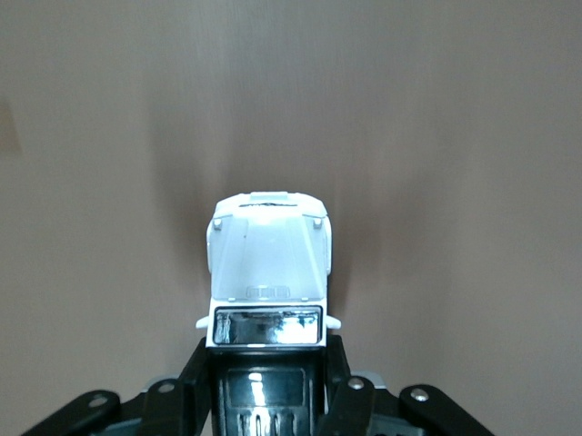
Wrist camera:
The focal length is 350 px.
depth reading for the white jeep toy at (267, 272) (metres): 0.14
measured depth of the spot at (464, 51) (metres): 0.15
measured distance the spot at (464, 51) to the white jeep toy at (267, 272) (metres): 0.13
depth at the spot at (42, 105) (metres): 0.15
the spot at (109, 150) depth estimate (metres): 0.16
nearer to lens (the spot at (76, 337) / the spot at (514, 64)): spot at (514, 64)
